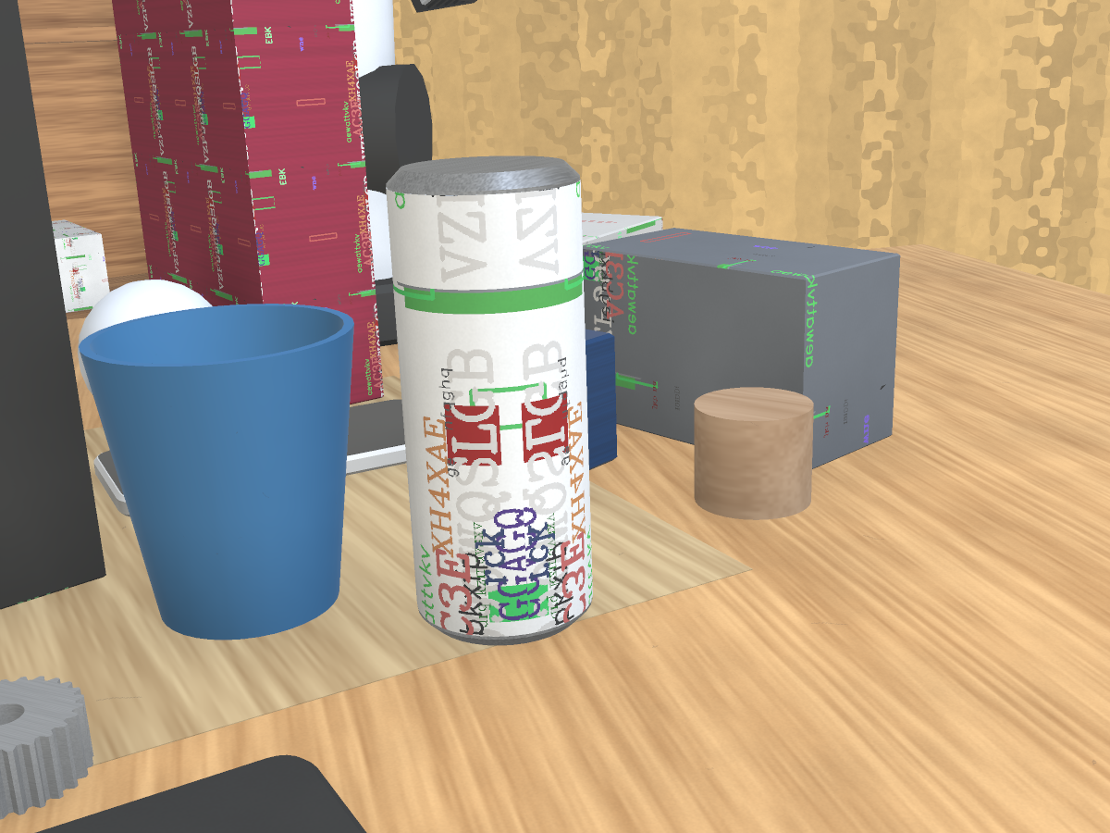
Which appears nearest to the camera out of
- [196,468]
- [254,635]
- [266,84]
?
[196,468]

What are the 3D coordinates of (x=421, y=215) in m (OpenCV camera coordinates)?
(-0.035, -0.052, 0.323)

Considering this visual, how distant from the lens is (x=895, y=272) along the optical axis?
1.653 ft

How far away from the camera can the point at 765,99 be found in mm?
3236

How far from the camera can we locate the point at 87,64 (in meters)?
1.60

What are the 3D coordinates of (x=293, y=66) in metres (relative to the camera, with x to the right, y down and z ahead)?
(-0.114, -0.153, 0.546)

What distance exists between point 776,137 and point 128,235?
2.02m

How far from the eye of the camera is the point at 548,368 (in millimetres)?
336

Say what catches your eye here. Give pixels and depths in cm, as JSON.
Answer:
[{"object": "can", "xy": [494, 392], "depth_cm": 33.3}, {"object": "box", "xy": [747, 329], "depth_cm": 48.8}]

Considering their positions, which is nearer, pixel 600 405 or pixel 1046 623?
pixel 1046 623

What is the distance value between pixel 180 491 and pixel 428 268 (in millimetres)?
95

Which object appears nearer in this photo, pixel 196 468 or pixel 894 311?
pixel 196 468

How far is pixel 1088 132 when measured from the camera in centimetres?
308.1

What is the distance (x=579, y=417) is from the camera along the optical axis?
351 mm

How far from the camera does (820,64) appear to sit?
317.9 centimetres

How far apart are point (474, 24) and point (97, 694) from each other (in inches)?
126.75

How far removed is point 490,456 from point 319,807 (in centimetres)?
10.7

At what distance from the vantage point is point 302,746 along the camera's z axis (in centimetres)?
31.2
